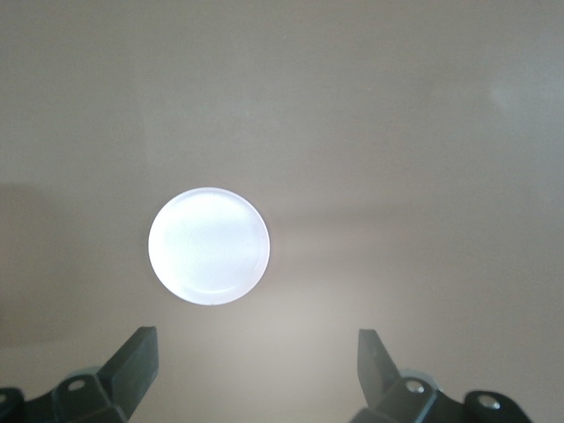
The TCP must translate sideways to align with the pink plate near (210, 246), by 4.0 in left.
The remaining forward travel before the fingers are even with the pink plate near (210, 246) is 14.8 in.
